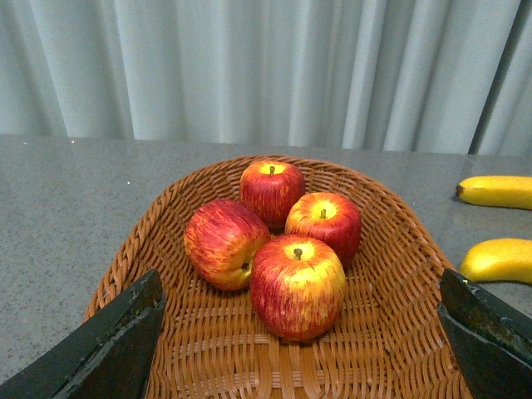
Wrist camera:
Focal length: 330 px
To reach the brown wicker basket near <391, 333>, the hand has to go right.
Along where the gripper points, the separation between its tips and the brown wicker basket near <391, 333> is 9 cm.
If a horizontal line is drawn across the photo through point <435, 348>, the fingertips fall above it.
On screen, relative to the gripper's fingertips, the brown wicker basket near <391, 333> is lower.
